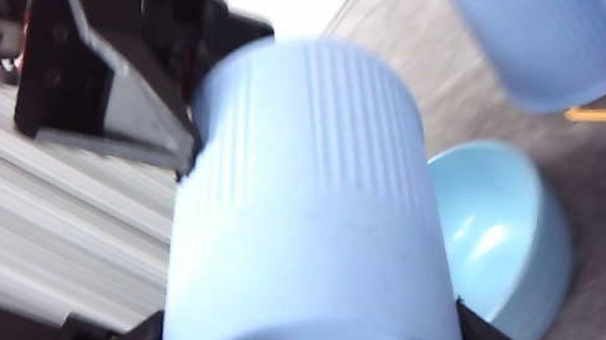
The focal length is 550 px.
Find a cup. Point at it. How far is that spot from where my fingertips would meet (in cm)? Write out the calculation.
Where the fingertips would meet: pixel (312, 327), depth ≈ 12.3 cm
Cup: pixel (310, 308), depth ≈ 8.9 cm
Forward = object depth − fingertip depth = 8.9 − 12.3 = -3.4 cm
Right of the fingertips ≈ -0.1 cm
Down from the fingertips ≈ -1.1 cm
Straight-line distance = √(forward² + right² + down²) = √((-3.4)² + (-0.1)² + (-1.1)²) = 3.6 cm
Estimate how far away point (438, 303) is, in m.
0.098
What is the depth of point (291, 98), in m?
0.119
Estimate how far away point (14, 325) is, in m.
0.421
